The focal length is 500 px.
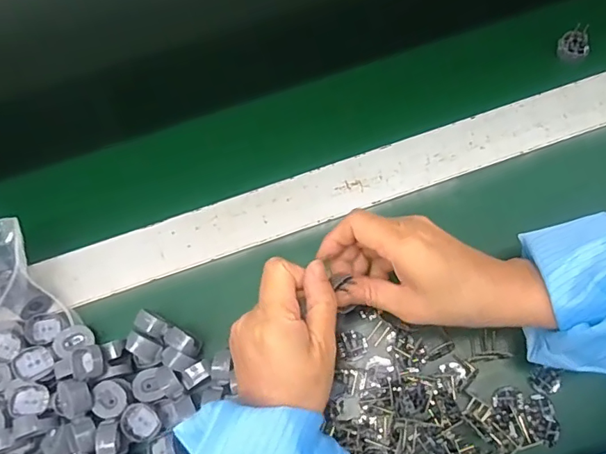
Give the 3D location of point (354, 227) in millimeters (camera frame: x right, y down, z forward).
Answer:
(37, 1, 336)

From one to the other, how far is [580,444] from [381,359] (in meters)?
0.167

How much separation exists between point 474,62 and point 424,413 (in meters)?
0.379

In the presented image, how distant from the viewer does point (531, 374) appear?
1.224ft

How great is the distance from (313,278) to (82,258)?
226 mm

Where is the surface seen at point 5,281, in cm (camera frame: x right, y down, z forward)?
(-22.3, 4.3, 41.8)

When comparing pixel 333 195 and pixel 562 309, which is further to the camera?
pixel 333 195

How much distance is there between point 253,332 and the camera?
320mm

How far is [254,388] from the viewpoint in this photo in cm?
32.6

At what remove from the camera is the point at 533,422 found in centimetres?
36.3

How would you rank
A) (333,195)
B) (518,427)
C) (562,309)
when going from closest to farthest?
(562,309)
(518,427)
(333,195)

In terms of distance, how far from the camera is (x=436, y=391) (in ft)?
1.221

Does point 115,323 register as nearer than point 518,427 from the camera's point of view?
No

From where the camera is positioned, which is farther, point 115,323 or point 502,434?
point 115,323

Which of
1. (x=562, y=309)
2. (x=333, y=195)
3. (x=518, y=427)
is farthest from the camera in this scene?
(x=333, y=195)

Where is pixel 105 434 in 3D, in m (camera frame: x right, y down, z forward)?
(-0.139, 0.151, 0.379)

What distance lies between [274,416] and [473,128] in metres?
0.301

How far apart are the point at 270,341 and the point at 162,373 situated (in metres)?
0.132

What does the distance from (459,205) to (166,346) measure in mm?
271

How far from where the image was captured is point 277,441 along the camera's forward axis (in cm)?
29.4

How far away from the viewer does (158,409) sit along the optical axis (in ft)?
1.330

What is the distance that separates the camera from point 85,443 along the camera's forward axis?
378 millimetres

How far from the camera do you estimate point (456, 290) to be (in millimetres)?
308
